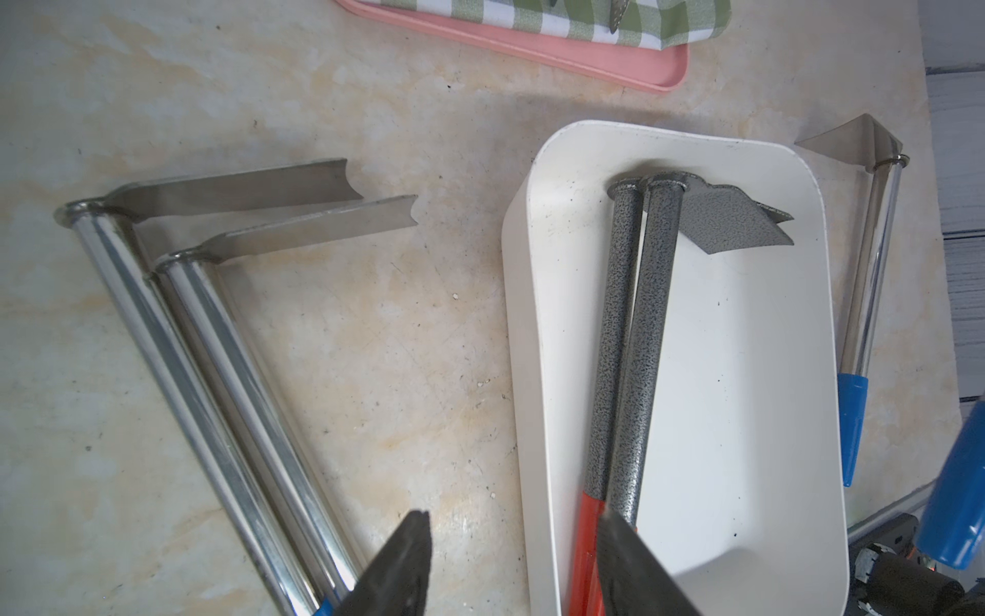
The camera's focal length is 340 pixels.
Operator: Alignment to the green checked cloth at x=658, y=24, two components please: lateral and vertical. Report lengths in inches. Answer in JSON. Use signs: + is right and up.
Robot: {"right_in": 5.5, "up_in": 6.6}
Operator: Where along the depth axis is the green checked cloth, counting from the camera? Report lengths in inches. Answer in JSON.
Robot: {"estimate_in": 11.9}
